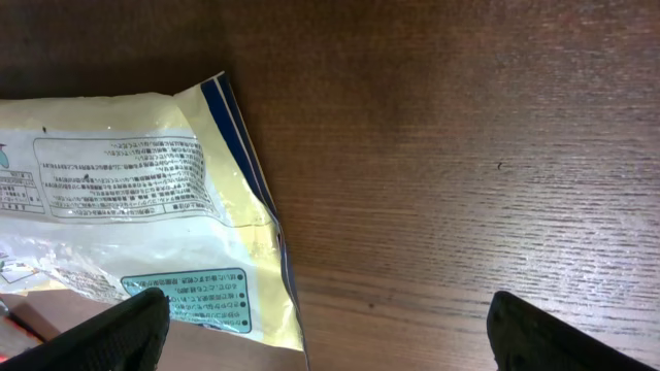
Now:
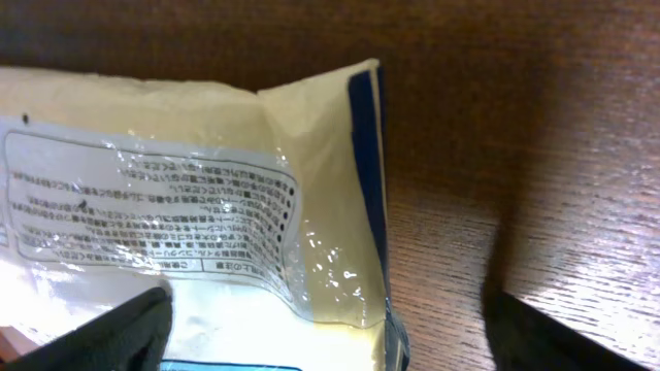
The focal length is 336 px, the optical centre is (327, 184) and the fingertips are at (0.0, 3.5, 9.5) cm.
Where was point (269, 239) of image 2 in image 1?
[199, 180]
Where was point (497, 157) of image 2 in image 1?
[329, 113]
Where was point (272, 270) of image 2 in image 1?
[207, 201]
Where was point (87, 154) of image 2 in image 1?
[83, 144]
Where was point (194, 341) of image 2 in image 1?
[170, 259]
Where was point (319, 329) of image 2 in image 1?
[239, 231]
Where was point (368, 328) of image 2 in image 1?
[266, 224]
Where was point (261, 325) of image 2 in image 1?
[209, 242]
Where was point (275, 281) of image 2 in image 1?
[210, 208]
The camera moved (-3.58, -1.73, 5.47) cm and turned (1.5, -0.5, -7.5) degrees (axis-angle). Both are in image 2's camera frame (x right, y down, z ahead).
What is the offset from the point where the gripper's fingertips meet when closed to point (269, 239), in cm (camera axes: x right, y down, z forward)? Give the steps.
Same point in image 1: (199, 180)
Lens distortion: small
With the camera's turn undone = (199, 180) rotated by (-1.5, 0.5, 7.5) degrees = (203, 172)
Parallax in y = 172 - 239 = -67 px
Pixels from centre = 172 - 184 = -12 px
Depth = (focal length * move down - pixels from centre * move ahead) / parallax = (336 * (-1.73) - (-12) * 5.47) / (-67) = (-581.28 - (-65.64)) / (-67) = -515.64 / (-67) = 7.7 cm
Right of the camera = (x - centre x) * depth / focal length = (269 - 327) * 7.7 / 336 = -1.3 cm
Down from the camera = (y - centre y) * depth / focal length = (239 - 184) * 7.7 / 336 = 1.3 cm
From the fingertips = (right, down, depth) - fingertips = (-1.3, 1.3, 7.7) - (0.0, 3.5, 9.5) = (-1.3, -2.2, -1.8) cm
Would the fingertips close on that exact spot? no
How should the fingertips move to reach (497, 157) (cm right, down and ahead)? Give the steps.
Same point in image 1: (329, 113)
Lens distortion: small
With the camera's turn undone = (329, 113) rotated by (-1.5, 0.5, 7.5) degrees = (341, 123)
Parallax in x = 341 - 497 = -156 px
Pixels from centre = 341 - 327 = 14 px
Depth = (focal length * move right - pixels from centre * move ahead) / parallax = (336 * (-3.58) - 14 * 5.47) / (-156) = (-1202.88 - 76.58) / (-156) = -1279.46 / (-156) = 8.2 cm
Right of the camera = (x - centre x) * depth / focal length = (497 - 327) * 8.2 / 336 = 4.1 cm
Down from the camera = (y - centre y) * depth / focal length = (157 - 184) * 8.2 / 336 = -0.7 cm
From the fingertips = (right, down, depth) - fingertips = (4.1, -0.7, 8.2) - (0.0, 3.5, 9.5) = (4.1, -4.2, -1.3) cm
Would the fingertips close on that exact spot? no
